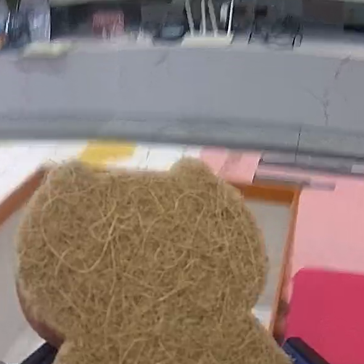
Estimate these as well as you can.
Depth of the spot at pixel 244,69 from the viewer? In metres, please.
1.686 metres.
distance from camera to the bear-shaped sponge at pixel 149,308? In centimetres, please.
10.5 centimetres.
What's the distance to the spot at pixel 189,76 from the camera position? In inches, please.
69.5 inches.
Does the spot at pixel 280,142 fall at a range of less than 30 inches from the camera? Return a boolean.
False
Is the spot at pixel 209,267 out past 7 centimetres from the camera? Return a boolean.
True
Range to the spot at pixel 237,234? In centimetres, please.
12.1 centimetres.
